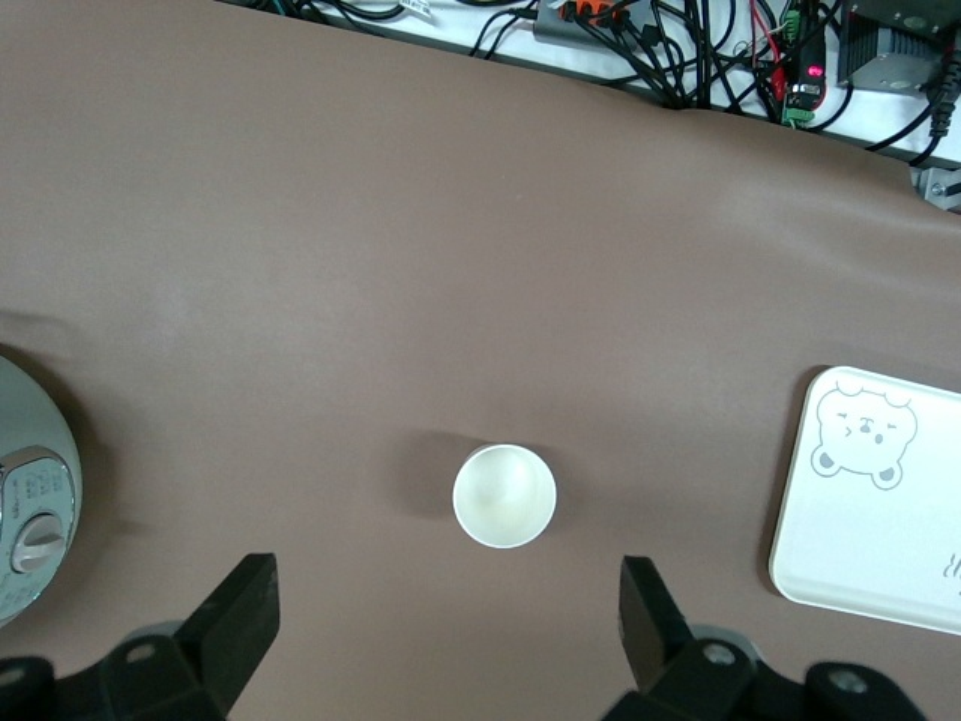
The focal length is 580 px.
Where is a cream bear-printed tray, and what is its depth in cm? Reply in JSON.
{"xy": [868, 524], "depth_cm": 54.3}
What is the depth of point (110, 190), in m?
0.49
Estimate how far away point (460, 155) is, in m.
0.51
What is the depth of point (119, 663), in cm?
10.1
